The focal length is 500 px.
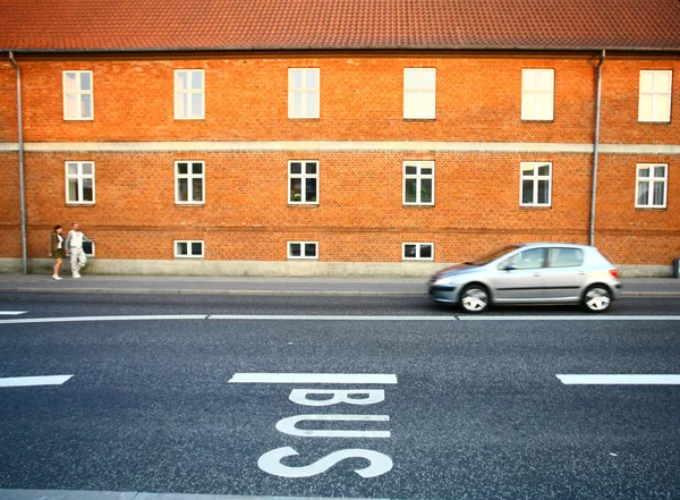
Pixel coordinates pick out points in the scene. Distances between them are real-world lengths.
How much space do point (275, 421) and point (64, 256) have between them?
16.0 m

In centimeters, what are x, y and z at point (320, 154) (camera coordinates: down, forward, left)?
(-346, 1817, 72)

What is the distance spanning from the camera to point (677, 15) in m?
19.6

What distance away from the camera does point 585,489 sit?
3.69m

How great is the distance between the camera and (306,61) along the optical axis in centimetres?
1816

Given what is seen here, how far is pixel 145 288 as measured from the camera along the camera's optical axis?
1496 centimetres

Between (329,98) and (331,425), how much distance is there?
49.6 ft

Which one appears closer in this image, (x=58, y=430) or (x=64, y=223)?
(x=58, y=430)

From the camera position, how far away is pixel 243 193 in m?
18.4

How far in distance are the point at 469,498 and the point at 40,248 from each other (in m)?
19.9

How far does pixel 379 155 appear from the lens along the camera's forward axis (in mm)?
18031

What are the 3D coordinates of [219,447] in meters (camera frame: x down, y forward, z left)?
(1.73, 4.40, 1.06)

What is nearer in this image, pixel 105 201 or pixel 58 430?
pixel 58 430

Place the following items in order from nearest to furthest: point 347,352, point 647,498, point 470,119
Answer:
1. point 647,498
2. point 347,352
3. point 470,119

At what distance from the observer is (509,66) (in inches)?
705

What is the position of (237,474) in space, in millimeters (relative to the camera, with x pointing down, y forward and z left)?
(1759, 3924, 804)

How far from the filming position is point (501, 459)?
13.7 feet

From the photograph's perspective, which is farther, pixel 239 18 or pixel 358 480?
pixel 239 18

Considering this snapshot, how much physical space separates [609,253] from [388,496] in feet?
56.7

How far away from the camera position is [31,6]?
21578 mm

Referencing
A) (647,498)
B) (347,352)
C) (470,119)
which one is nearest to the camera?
(647,498)

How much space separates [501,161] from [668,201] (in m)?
6.18

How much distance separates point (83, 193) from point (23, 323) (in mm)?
10349
